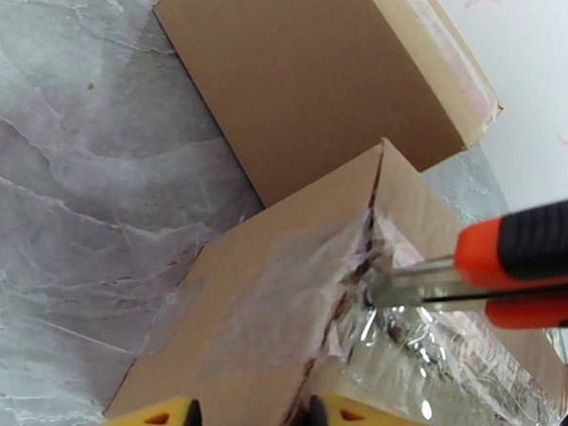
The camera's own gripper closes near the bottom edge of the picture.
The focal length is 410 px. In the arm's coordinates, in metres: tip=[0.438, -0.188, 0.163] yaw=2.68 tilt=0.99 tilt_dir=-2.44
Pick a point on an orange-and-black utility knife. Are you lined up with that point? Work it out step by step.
Orange-and-black utility knife: at (554, 248)
Going straight down, the gripper lands at: (263, 409)
Offset right in the picture ≈ 0.012 m
Offset up in the picture ≈ 0.024 m
Picture right, in the arm's axes = (cos(yaw), sin(yaw)) = (cos(2.68), sin(2.68)) = (-0.895, 0.445)
Picture up, in the arm's axes = (-sin(yaw), cos(yaw)) = (-0.445, -0.895)
Move = offset right × picture right + offset up × picture up = 0.012 × (-0.895, 0.445) + 0.024 × (-0.445, -0.895) = (-0.021, -0.016) m
Target = tip + move = (0.438, -0.188) + (-0.021, -0.016) = (0.417, -0.204) m
Length of the move = √((-0.021)² + (-0.016)²) = 0.026 m
Lined up (within 0.02 m)? 0.026 ≥ 0.02, so no
